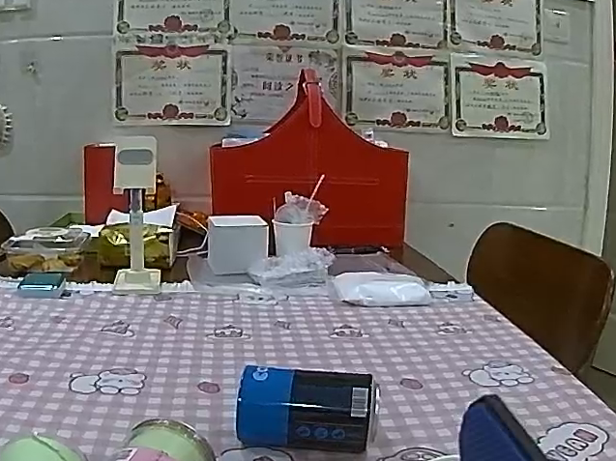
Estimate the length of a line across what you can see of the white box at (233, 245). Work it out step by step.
Physical size ~ 10.6 cm
Edges: (208, 245), (269, 245)
Size in pixels = 269 - 208 = 61 px
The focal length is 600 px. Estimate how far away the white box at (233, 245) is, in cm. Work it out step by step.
Distance = focal length * physical size / size in pixels = 600 * 10.6 / 61 = 104.3 cm
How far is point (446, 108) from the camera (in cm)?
138.4
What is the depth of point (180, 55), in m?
1.38
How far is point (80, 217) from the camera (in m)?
1.41
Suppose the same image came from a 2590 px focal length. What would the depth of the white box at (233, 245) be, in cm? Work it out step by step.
Distance = focal length * physical size / size in pixels = 2590 * 10.6 / 61 = 450.1 cm
